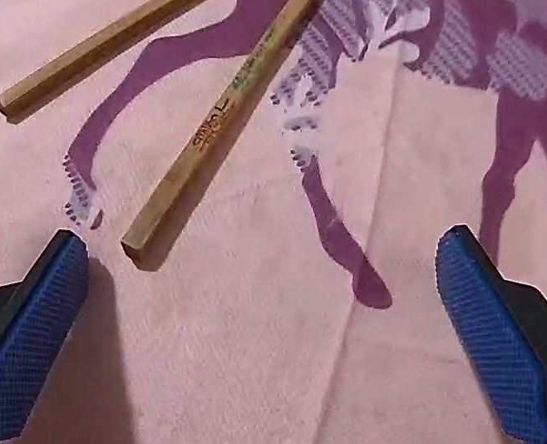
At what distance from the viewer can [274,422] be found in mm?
111

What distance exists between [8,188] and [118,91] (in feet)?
0.145

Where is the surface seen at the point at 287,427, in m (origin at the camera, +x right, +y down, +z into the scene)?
(0.003, 0.047, 0.110)

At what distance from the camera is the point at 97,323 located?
11.7 cm

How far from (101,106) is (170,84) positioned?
2.2 centimetres

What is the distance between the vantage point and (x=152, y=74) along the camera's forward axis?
0.149 meters

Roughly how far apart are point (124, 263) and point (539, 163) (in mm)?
123

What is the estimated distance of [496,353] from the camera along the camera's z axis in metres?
0.090

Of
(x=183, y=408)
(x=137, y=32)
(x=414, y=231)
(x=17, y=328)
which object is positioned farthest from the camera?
(x=137, y=32)

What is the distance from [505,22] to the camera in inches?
6.63

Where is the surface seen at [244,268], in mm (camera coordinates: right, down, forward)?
(-7, 11, 126)

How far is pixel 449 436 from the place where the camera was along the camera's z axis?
0.361 feet

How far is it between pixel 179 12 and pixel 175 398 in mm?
122

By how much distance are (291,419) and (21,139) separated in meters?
0.105

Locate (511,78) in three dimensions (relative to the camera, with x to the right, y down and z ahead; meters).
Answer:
(0.082, -0.045, 0.156)

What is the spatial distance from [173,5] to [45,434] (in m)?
0.138

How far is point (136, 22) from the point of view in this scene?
0.501ft

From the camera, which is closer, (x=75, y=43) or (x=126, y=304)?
(x=126, y=304)

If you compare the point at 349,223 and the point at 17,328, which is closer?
the point at 17,328

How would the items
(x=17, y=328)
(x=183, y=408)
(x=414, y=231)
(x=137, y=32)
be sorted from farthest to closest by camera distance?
(x=137, y=32), (x=414, y=231), (x=183, y=408), (x=17, y=328)

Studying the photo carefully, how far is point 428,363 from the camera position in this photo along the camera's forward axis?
4.64 inches

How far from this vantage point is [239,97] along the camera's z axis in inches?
5.67

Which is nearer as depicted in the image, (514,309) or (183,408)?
(514,309)
